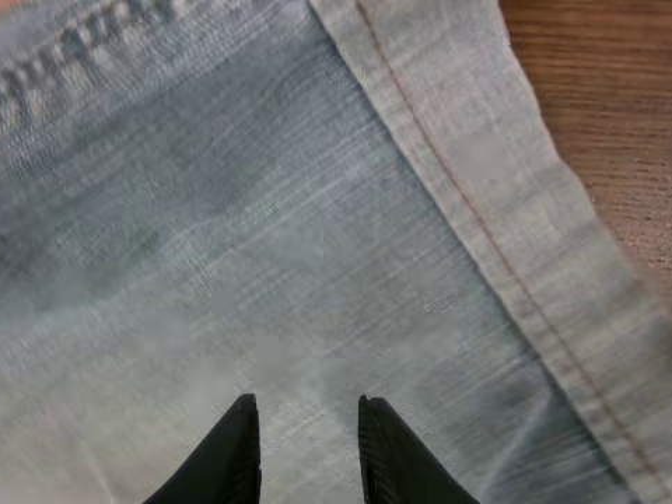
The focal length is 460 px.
The spot at pixel (84, 179) — depth (centimetres)? Answer in JSON.
=> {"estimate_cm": 12.9}
Find the distance between the spot at pixel (23, 273) and the camera. [centimetres] Answer in JSON.
=> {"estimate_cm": 13.2}
If I'm looking through this camera, how far away is the spot at pixel (520, 269) (centimetres)? Answer in JSON.
=> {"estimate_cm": 13.4}
Distance from the spot at pixel (23, 273) to the spot at pixel (137, 42) (centimetres)? Answer in JSON.
=> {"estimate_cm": 7.6}
Measure how far the spot at pixel (520, 269) and the spot at pixel (130, 336) are from each other. [centimetres] Answer in JSON.
=> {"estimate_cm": 11.7}
Estimate the camera's range to the spot at pixel (196, 205). [centimetres] Answer in JSON.
=> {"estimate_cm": 13.0}
Depth reading at the spot at pixel (130, 336) (centimetres)? Answer in JSON.
=> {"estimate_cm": 13.5}
